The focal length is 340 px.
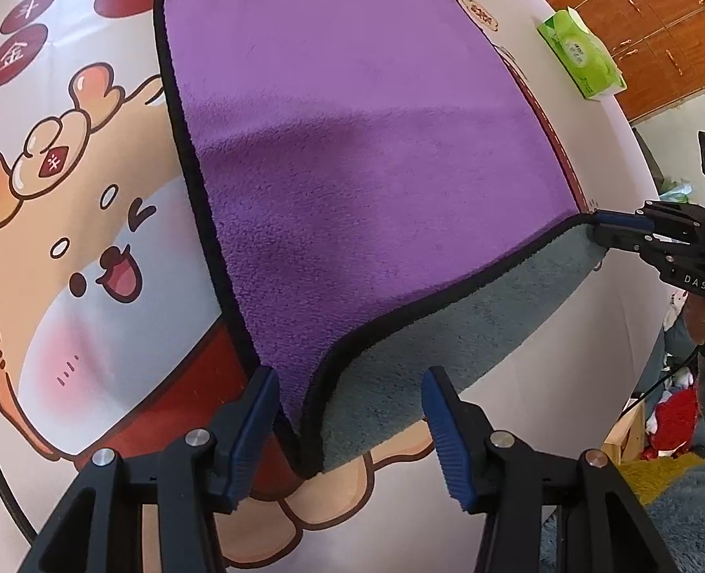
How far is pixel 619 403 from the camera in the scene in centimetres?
25.4

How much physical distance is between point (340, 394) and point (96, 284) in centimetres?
11.0

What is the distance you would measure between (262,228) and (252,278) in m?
0.022

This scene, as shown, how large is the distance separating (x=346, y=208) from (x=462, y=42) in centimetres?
21.5

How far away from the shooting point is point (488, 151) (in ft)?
0.667

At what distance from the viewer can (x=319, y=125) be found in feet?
0.507

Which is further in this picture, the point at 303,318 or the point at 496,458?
the point at 303,318

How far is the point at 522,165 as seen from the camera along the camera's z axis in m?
0.218

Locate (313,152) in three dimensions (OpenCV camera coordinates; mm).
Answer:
(-18, -64, 151)

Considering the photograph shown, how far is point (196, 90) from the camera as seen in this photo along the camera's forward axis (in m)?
0.132

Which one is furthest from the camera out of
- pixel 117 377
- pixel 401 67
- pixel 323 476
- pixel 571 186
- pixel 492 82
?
pixel 571 186

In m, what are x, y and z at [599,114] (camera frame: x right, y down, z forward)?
(0.377, -0.261, 0.353)

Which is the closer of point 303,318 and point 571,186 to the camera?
point 303,318

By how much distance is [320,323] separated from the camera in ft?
0.460

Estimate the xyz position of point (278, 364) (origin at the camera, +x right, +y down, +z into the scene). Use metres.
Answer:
(-0.030, 0.032, 0.130)

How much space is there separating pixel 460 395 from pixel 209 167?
168 millimetres

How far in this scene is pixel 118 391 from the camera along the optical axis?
0.107 meters

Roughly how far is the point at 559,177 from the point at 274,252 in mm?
251

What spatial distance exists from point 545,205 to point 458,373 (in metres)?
0.163

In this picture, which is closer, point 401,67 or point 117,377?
point 117,377

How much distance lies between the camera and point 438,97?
0.194 metres

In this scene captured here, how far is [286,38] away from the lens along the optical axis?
156 millimetres

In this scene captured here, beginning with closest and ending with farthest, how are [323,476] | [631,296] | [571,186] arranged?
[323,476] < [571,186] < [631,296]
